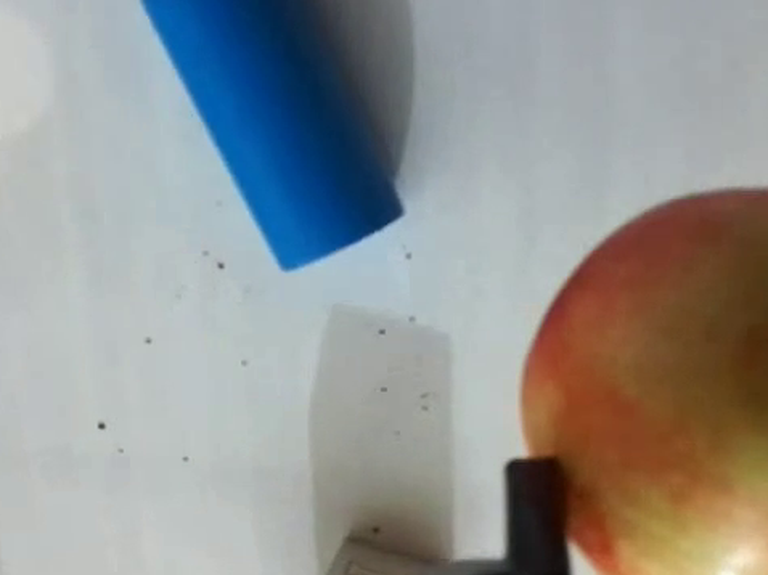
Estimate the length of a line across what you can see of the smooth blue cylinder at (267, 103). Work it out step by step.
Actual size ≈ 2.9 cm
Edges: (210, 133), (339, 67)
Size in the image = sqrt((339 - 210)^2 + (133 - 67)^2) = 145 px
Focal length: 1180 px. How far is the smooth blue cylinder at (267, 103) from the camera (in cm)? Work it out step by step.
Depth = focal length * actual size / size in the image = 1180 * 2.9 / 145 = 23.6 cm
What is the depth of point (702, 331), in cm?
14.6
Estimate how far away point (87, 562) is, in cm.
30.6
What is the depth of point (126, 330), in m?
0.280
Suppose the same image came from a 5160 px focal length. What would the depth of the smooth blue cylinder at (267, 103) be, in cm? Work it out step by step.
Depth = focal length * actual size / size in the image = 5160 * 2.9 / 145 = 103.2 cm
